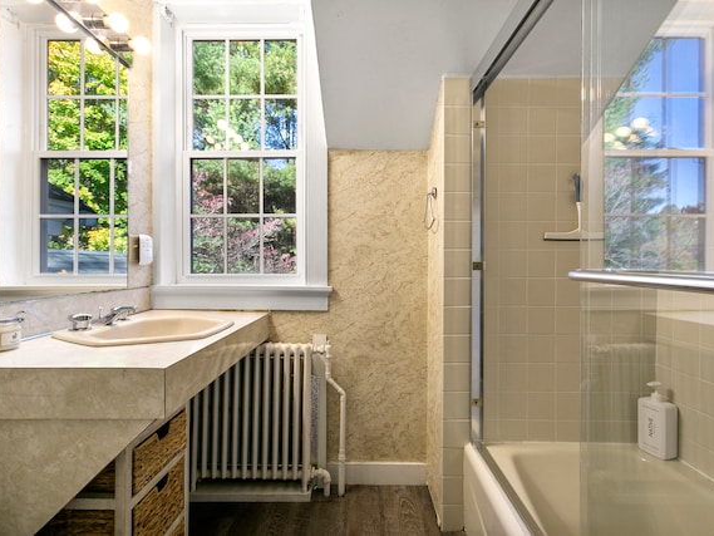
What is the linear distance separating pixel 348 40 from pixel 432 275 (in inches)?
42.4

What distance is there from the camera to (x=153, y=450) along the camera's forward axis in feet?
4.08

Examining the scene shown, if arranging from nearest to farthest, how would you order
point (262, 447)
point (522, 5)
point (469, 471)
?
point (522, 5)
point (469, 471)
point (262, 447)

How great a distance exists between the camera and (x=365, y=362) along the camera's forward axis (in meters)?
2.18

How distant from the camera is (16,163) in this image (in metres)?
1.41

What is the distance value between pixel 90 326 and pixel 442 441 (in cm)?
148

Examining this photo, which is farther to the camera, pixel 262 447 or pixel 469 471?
pixel 262 447

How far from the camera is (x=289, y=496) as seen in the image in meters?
2.01

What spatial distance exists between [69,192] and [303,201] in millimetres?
1050

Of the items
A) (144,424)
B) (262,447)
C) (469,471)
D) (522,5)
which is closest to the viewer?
(144,424)

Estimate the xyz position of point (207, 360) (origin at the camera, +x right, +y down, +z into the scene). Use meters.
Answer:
(-0.49, 0.30, 1.38)

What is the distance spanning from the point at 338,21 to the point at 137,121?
116cm

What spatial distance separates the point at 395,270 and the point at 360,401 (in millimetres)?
699

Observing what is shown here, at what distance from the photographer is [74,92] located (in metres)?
1.64

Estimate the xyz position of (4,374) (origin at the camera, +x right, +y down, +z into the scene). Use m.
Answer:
(-0.91, 0.27, 1.09)

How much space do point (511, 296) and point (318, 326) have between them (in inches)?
37.7

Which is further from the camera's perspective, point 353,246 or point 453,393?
point 353,246

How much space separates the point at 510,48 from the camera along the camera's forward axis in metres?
1.48

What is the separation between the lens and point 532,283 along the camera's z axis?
1.92 metres

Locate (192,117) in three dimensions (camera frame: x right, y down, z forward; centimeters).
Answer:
(-91, -84, 234)

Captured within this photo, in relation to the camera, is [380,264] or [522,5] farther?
[380,264]

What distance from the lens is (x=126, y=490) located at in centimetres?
114

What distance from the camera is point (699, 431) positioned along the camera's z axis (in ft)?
4.45
